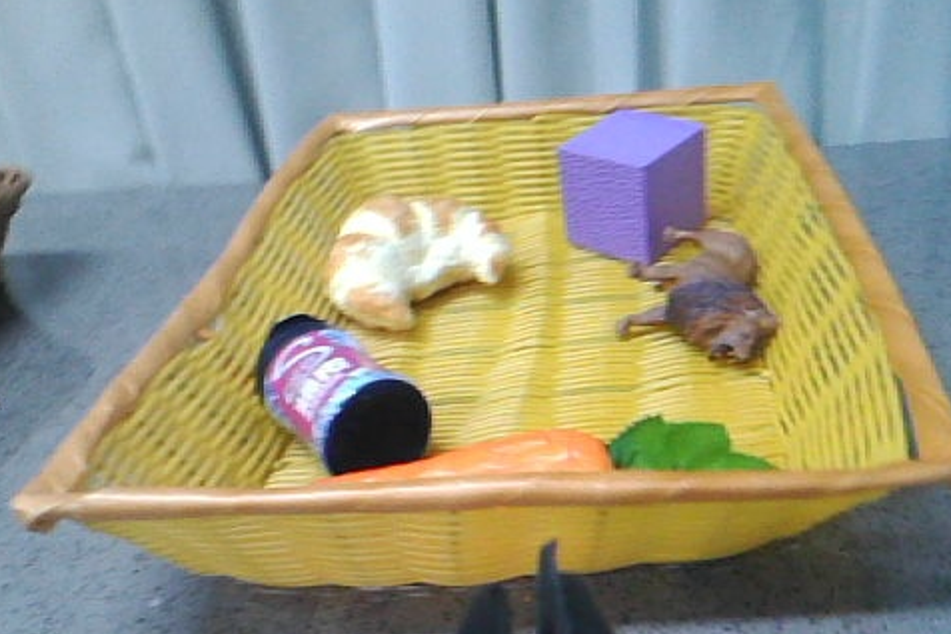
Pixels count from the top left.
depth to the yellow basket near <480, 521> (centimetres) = 29.8
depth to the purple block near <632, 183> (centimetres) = 51.6
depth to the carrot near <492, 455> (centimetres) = 34.2
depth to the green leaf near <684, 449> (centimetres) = 32.5
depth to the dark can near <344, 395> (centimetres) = 37.0
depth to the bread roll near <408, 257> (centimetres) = 51.6
